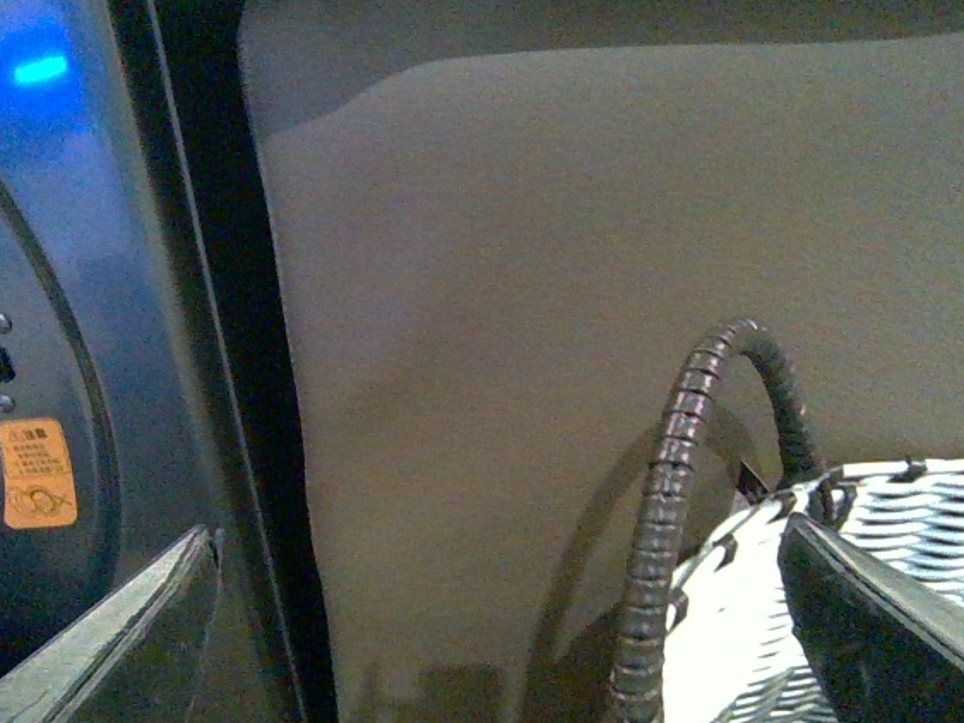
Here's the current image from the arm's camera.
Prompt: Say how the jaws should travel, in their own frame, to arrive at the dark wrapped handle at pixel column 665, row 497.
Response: 49 mm right / 35 mm down / 51 mm forward.

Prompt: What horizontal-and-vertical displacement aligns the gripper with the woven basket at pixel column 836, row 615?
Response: 45 mm right / 0 mm down.

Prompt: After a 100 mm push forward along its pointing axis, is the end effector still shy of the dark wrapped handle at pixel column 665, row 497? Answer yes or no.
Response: No.

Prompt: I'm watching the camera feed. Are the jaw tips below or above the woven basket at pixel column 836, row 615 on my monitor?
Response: Above.

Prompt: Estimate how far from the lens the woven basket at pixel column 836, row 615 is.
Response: 88 mm.

